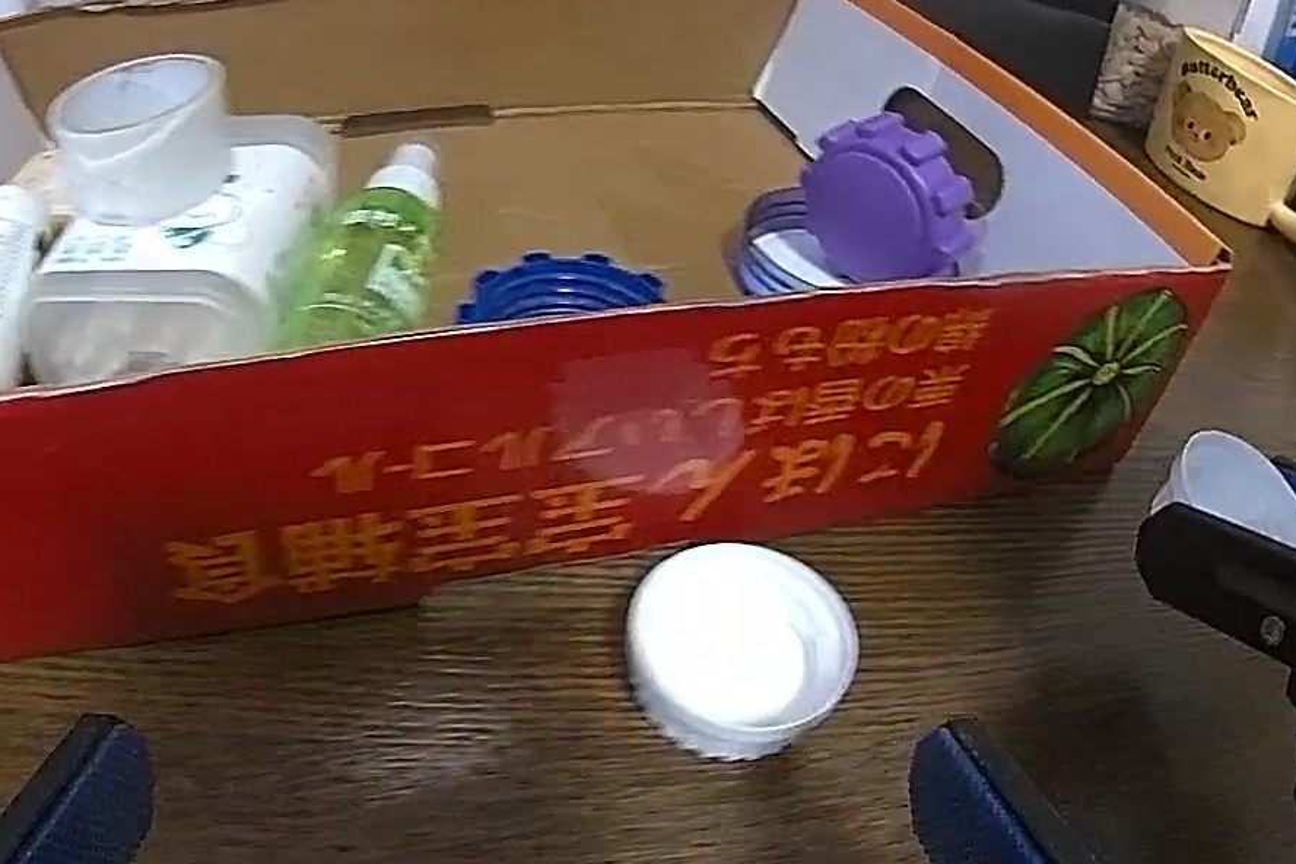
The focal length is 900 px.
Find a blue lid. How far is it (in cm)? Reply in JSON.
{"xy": [537, 286], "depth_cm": 21.6}
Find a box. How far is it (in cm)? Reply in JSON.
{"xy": [603, 102], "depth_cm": 33.9}
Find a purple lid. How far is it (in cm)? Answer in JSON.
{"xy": [886, 202], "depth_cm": 22.6}
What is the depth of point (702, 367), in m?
0.140
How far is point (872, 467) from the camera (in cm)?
17.6
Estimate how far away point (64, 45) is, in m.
0.266
